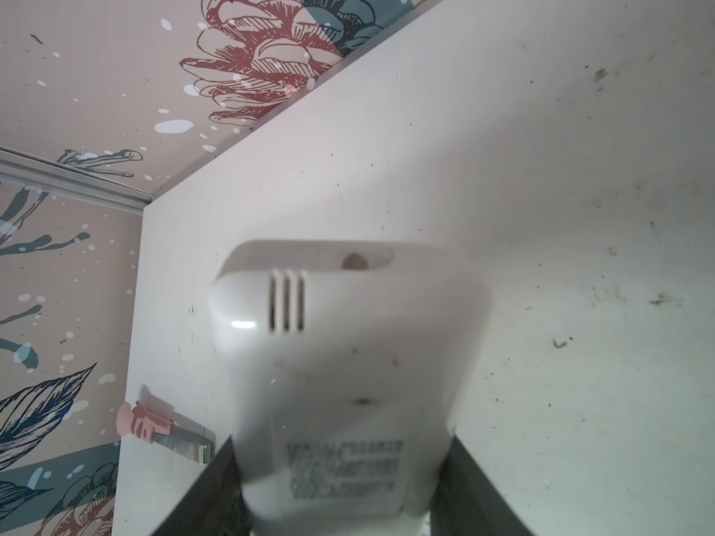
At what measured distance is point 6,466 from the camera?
0.454 meters

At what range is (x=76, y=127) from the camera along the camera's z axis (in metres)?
0.435

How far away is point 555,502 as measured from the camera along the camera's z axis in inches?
6.82

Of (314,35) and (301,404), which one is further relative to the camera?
(314,35)

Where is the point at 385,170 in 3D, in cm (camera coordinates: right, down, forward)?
(2.4, -8.0, 26.5)

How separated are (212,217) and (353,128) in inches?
10.17

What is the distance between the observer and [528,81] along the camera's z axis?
0.207 meters

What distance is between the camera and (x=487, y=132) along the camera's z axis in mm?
219

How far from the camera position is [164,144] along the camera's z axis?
48.3 cm

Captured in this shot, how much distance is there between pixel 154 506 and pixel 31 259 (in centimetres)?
44.5

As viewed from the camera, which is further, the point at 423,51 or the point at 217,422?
the point at 217,422

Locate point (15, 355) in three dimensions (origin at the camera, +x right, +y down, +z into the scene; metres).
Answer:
(-0.570, 0.137, 0.473)

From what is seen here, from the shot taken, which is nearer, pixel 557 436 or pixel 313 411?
pixel 313 411

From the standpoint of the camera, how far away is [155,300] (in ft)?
1.675

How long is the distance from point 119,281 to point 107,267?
0.109 ft

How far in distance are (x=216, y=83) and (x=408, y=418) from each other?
0.444 metres

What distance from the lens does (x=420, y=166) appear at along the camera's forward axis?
0.246 meters
